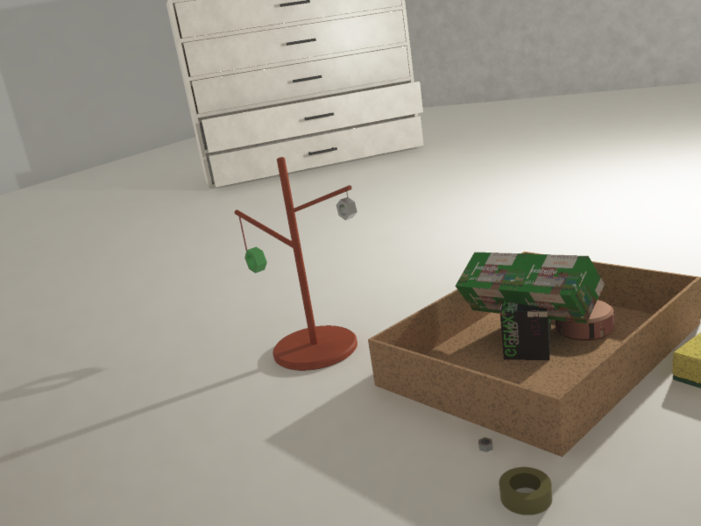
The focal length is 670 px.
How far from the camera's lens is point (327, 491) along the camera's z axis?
0.760 meters

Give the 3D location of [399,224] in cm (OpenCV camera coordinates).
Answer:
(12.7, -10.0, 174.4)

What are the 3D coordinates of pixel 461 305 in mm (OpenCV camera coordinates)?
(180, 69, 1080)

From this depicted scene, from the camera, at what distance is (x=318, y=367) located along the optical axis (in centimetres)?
104.2

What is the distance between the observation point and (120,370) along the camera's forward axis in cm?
115.1

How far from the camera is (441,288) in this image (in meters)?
1.284

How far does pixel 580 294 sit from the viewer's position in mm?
902

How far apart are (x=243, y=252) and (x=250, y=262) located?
20.76 inches

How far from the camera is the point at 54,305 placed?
153.7 cm

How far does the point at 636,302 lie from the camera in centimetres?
106.3

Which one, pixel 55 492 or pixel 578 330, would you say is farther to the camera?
pixel 578 330

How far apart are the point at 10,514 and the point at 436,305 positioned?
0.639m

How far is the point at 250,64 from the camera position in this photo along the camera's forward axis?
252.5 centimetres

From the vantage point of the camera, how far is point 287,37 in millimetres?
2537

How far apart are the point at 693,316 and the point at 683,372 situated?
0.159 m

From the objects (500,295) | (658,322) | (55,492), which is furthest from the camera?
(500,295)

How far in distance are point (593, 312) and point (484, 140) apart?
5.962 feet

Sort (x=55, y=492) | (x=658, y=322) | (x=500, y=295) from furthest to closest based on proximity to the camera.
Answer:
(x=500, y=295), (x=658, y=322), (x=55, y=492)

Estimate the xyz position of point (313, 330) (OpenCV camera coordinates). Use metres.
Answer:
(-0.061, 0.110, 1.091)

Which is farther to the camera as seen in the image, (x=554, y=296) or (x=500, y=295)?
(x=500, y=295)

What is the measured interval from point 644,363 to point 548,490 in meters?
0.290

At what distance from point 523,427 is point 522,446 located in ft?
0.075
